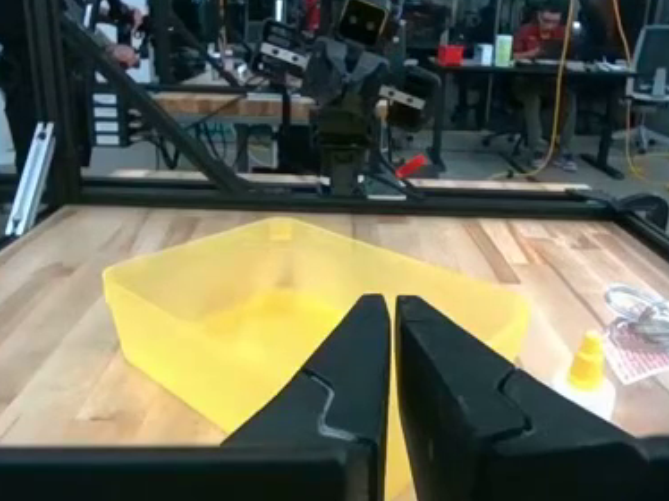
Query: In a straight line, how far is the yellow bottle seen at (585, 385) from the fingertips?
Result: Estimated at 17.3 centimeters.
